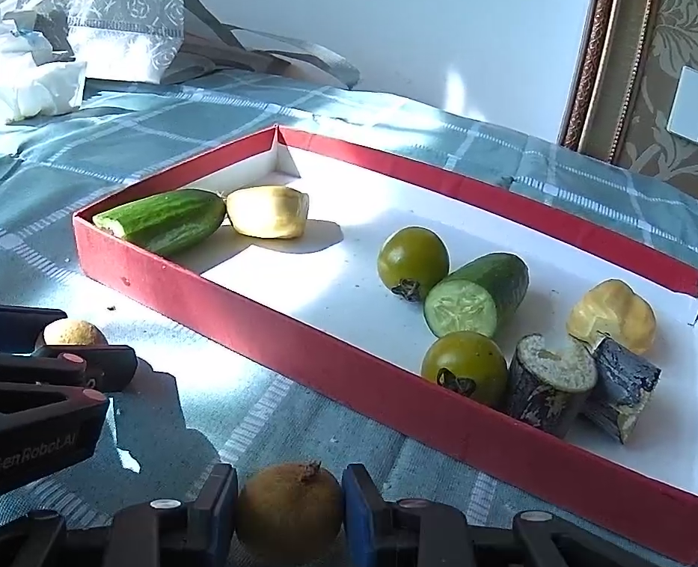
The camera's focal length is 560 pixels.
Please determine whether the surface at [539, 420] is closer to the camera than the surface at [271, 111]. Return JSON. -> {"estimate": true}
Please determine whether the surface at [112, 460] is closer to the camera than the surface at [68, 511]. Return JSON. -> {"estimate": false}
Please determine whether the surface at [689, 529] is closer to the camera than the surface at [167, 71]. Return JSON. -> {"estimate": true}
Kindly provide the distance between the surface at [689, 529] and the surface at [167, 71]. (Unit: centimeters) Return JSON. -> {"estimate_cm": 59.3}
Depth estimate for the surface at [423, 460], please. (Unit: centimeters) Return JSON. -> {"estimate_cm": 19.7}
